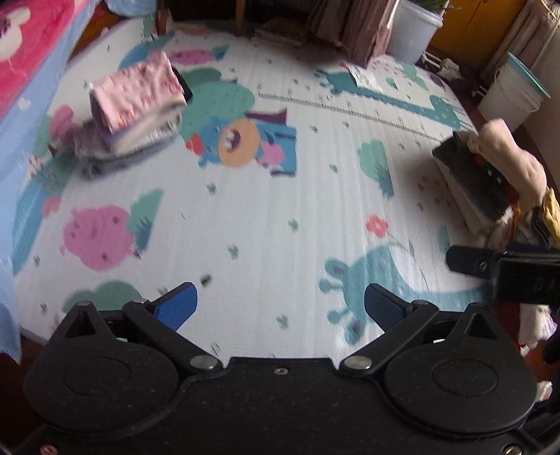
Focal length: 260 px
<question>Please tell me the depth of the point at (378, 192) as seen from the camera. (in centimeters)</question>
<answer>about 61.2cm</answer>
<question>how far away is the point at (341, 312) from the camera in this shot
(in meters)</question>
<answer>about 0.464m</answer>
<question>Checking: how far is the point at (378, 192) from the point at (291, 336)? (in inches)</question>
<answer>about 15.8in</answer>
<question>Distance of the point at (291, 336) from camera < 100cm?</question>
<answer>yes</answer>
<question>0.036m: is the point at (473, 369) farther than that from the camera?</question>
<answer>yes</answer>
